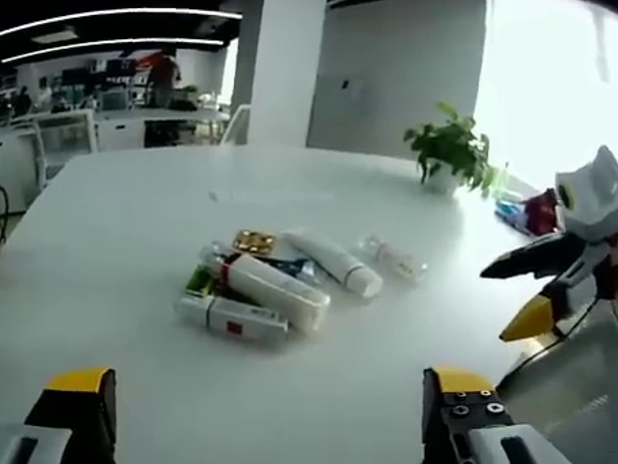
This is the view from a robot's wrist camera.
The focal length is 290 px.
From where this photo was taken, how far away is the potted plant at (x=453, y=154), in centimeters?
84.7 cm

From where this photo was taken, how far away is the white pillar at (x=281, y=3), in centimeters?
214.3 cm

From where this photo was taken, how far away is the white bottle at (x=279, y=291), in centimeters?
30.8 cm

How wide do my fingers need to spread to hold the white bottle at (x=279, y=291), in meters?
0.042 m

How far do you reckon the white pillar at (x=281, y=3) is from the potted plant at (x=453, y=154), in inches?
99.6 in

